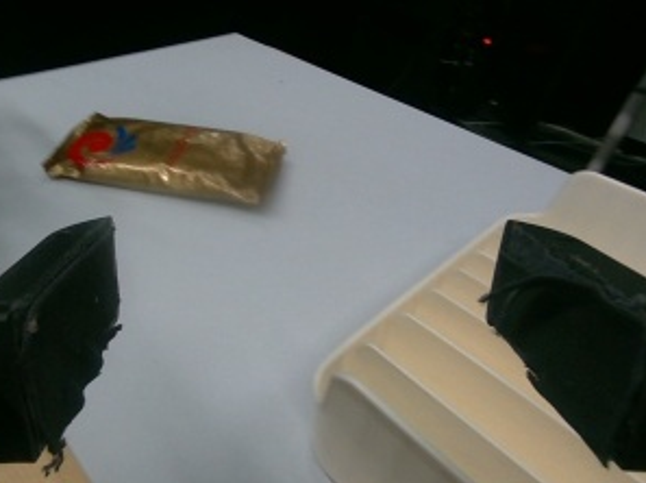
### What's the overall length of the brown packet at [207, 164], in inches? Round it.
My estimate is 8 inches.

